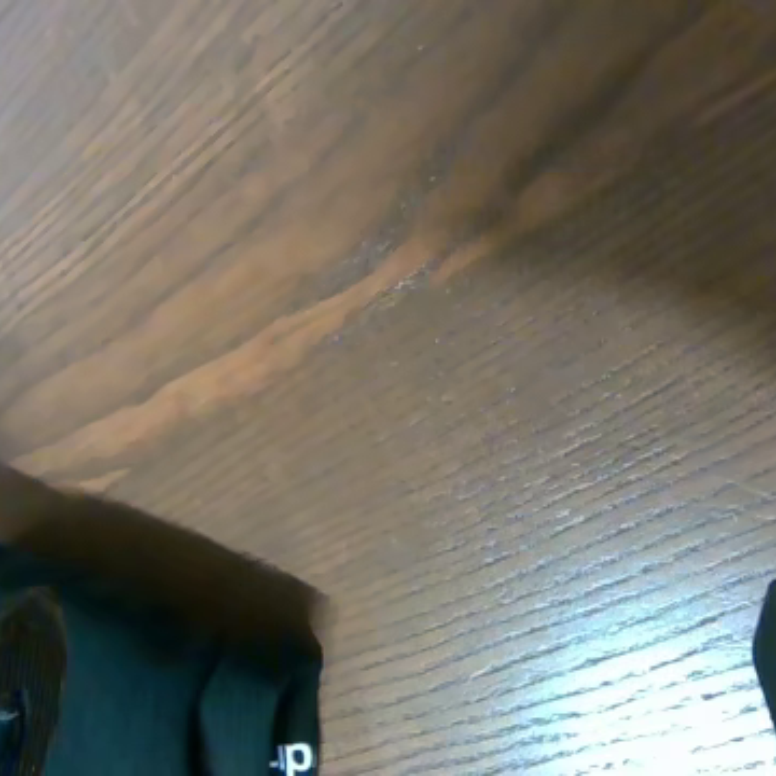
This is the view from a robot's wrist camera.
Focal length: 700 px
1. From the gripper's perspective, how far above or below its aim is the dark fabric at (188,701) (cm)?
Down by 10.4 centimetres
2. gripper to the dark fabric: go left or go right?
Left
3. Distance the end effector must still advance to draw even with the dark fabric (cm)?
8.0 centimetres
